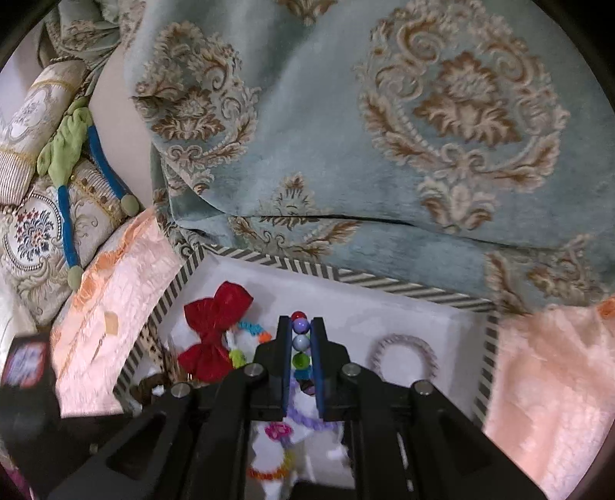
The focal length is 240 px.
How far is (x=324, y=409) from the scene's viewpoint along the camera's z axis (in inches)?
2.52

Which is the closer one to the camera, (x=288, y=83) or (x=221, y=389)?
(x=221, y=389)

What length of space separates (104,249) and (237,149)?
0.57 m

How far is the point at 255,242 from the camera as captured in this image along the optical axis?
30.7 centimetres

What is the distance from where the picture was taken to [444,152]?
0.504 ft

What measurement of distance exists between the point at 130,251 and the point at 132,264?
0.140ft

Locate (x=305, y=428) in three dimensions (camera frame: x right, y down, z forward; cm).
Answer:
(0.7, 13.3, 15.5)

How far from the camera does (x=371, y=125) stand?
0.17m

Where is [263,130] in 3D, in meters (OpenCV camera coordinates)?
(-0.038, -0.150, 0.237)

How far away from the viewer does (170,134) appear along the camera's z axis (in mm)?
238

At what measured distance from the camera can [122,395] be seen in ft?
0.59

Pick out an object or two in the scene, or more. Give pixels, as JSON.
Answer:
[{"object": "multicolour bead bracelet", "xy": [301, 327]}]

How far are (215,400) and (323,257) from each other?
0.20 meters

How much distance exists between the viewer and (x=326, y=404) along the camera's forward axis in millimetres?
65

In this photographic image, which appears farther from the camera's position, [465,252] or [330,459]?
[465,252]

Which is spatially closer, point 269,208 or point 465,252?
point 465,252

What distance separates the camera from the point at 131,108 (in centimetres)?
33.9

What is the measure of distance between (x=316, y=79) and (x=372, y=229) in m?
0.16
